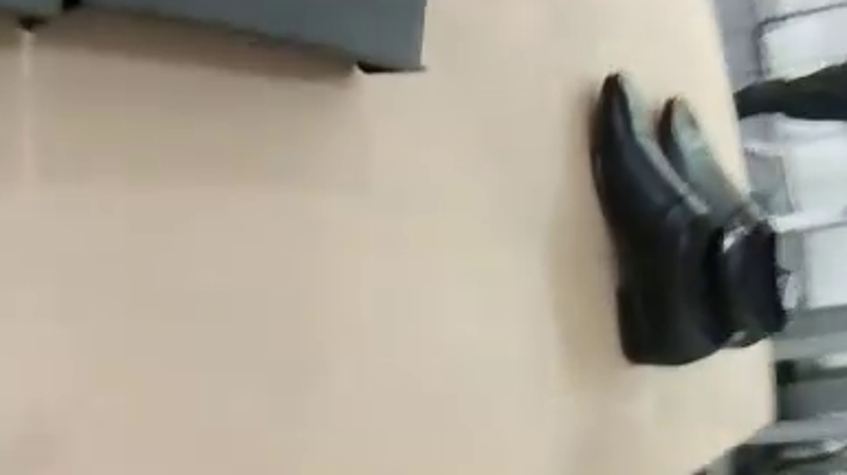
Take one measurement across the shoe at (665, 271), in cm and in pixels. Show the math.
True size ≈ 21.3 cm
Edges: (641, 130), (681, 364)
Apparent size = √((681 − 641)² + (364 − 130)²) = 237 px
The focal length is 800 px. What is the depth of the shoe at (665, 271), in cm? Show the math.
Depth = focal length × true size ÷ apparent size = 800 × 21.3 ÷ 237 = 71.9 cm
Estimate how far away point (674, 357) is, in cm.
68.9
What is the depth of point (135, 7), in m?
0.321
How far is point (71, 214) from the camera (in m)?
0.352
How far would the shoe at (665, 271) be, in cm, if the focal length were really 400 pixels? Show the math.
Depth = focal length × true size ÷ apparent size = 400 × 21.3 ÷ 237 = 35.9 cm
